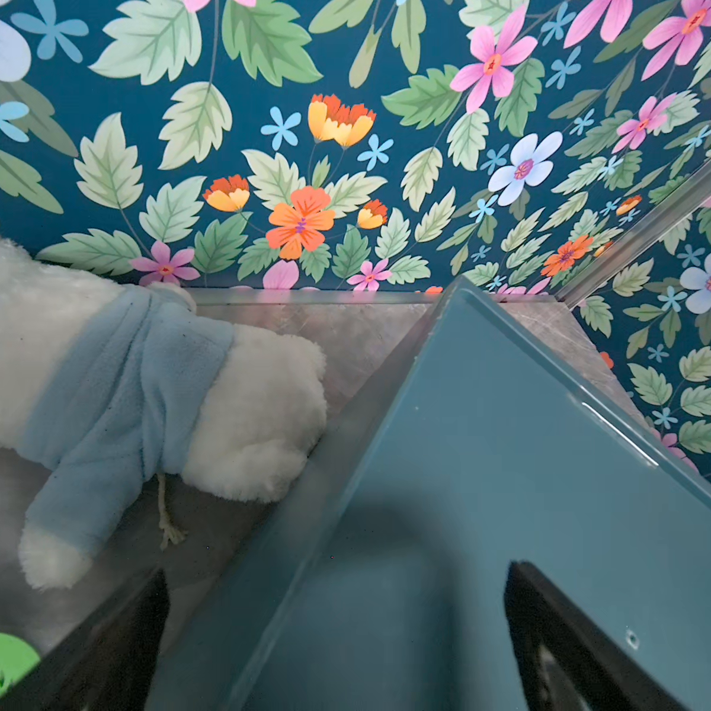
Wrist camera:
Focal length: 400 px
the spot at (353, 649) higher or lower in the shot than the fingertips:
lower
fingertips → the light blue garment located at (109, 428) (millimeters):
187
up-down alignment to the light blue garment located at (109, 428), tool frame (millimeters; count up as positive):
-47
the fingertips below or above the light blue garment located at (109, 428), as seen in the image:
below
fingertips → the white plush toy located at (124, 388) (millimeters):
188
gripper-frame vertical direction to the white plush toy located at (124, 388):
down
